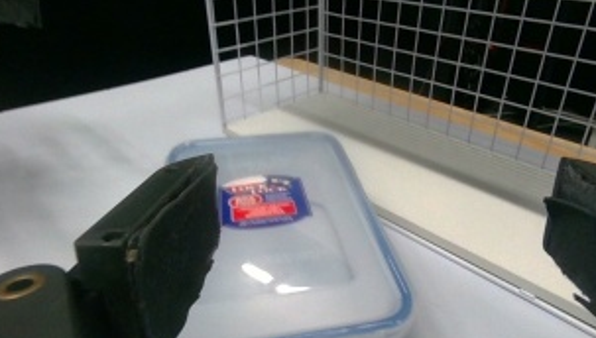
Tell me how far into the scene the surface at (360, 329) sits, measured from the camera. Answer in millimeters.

177 millimeters

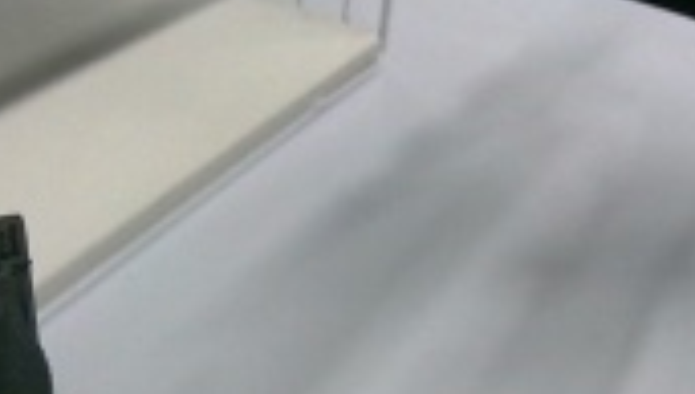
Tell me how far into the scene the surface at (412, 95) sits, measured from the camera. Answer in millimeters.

396 millimeters

